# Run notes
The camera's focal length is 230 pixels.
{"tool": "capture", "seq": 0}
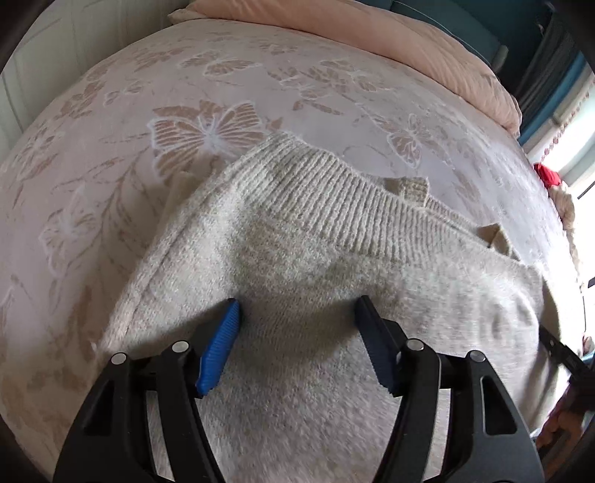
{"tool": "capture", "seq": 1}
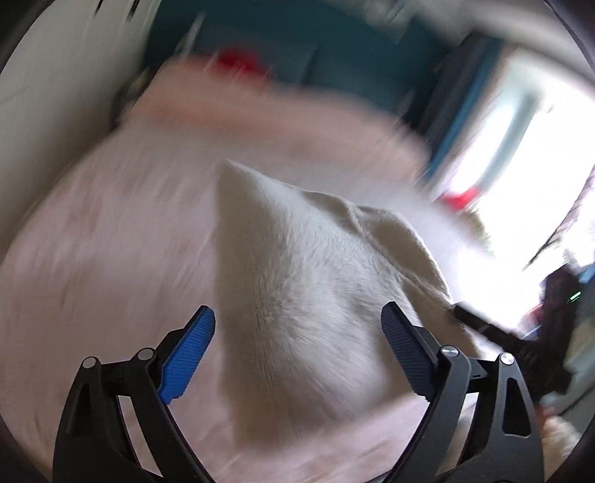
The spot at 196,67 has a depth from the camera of 851 millimetres.
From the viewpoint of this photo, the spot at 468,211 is 1559 millimetres away.
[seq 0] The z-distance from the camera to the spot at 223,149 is 171 millimetres.
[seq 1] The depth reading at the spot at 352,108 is 1363 millimetres.
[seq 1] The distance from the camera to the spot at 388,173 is 1308 millimetres.
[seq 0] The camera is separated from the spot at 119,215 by 123 millimetres.
